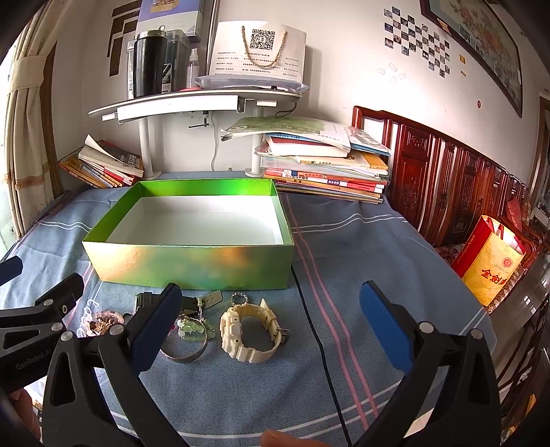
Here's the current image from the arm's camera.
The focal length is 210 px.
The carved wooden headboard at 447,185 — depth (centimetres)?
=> It's 78.9 cm away.
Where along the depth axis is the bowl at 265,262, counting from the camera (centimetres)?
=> I'd need a view that shows the bowl, and this one doesn't.
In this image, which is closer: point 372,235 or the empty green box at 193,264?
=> The empty green box at 193,264 is the nearer one.
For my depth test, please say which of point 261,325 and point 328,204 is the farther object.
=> Point 328,204 is more distant.
